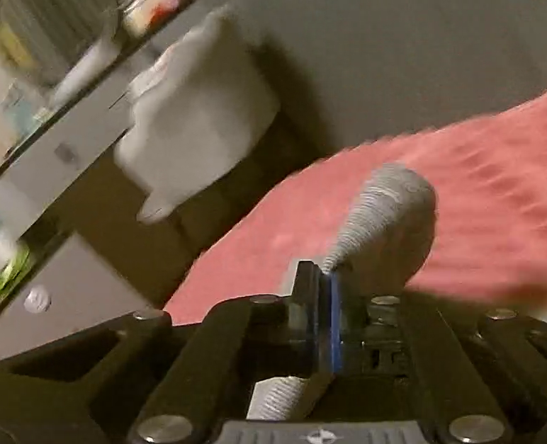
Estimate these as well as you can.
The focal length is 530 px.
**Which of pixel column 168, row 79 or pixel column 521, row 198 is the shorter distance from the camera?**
pixel column 521, row 198

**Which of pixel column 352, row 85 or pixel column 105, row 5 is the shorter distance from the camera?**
pixel column 352, row 85

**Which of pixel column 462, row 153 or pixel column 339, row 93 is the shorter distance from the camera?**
pixel column 462, row 153

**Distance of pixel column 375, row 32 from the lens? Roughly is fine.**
122 cm

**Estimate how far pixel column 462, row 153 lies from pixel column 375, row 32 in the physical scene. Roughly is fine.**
98 cm

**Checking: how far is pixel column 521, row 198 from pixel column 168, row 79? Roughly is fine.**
101 cm

